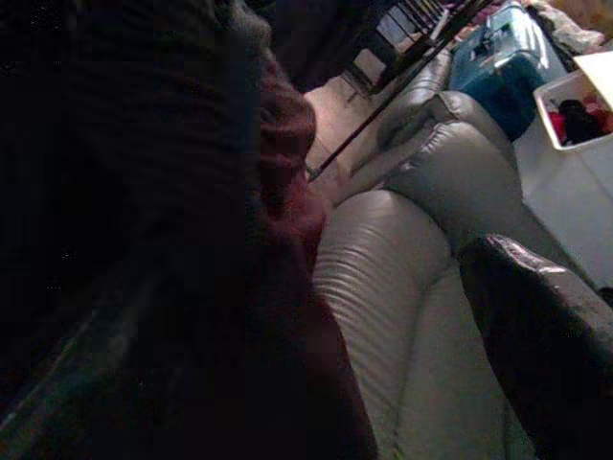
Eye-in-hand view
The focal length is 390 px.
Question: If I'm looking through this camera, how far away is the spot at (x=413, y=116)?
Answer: 1070 millimetres

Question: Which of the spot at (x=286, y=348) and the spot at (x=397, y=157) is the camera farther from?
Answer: The spot at (x=397, y=157)

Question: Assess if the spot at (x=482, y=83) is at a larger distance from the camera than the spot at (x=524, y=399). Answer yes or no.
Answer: Yes

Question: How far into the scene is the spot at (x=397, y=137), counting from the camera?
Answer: 1113 millimetres

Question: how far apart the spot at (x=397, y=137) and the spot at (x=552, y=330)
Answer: 1106 millimetres

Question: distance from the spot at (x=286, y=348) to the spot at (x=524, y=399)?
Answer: 49 millimetres

